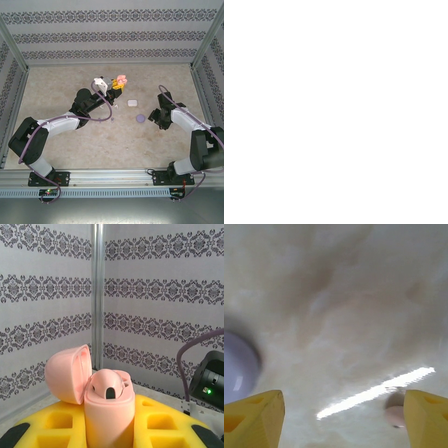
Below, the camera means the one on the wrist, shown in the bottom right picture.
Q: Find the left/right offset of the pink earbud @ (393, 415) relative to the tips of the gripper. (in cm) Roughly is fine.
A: 3 centimetres right
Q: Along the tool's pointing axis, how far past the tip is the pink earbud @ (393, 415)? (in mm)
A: 23 millimetres
